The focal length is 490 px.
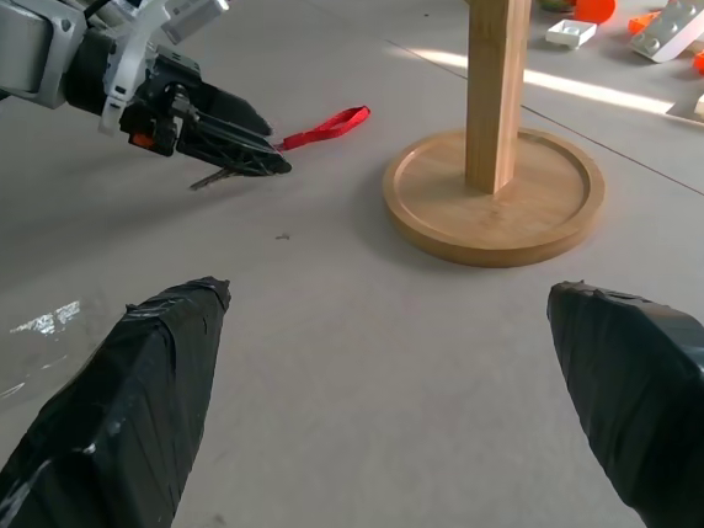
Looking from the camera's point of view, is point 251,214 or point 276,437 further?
point 251,214

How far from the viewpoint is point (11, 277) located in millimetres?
302

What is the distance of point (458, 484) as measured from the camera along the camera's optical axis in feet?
0.614

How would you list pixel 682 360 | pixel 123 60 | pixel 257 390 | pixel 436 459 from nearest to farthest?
pixel 682 360 < pixel 436 459 < pixel 257 390 < pixel 123 60

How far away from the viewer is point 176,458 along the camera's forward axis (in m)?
0.073

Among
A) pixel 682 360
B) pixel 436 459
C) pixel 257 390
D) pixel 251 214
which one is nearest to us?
pixel 682 360

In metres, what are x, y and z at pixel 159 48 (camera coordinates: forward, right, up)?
(0.295, -0.120, 0.135)

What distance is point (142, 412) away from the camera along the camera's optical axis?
62 millimetres

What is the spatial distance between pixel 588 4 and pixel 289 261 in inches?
15.48

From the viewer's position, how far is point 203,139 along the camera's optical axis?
305 mm

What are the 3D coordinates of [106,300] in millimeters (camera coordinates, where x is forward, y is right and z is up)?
(276, -142, -21)

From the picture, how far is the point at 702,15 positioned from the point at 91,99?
0.451 meters

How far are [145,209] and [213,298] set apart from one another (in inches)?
10.68

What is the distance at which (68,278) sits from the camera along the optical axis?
0.293 metres

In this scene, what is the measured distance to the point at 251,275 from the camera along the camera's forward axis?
0.913ft

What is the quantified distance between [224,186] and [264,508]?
0.221 metres

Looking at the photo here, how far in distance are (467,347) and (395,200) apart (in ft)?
0.345

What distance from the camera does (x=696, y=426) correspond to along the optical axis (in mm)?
62

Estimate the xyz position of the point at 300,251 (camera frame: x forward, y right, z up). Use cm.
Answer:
(28.7, -3.0, 0.7)

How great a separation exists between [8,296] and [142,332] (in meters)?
0.285

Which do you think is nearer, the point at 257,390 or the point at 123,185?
the point at 257,390

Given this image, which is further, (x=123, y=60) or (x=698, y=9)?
(x=698, y=9)

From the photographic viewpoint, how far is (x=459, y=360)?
0.225 m
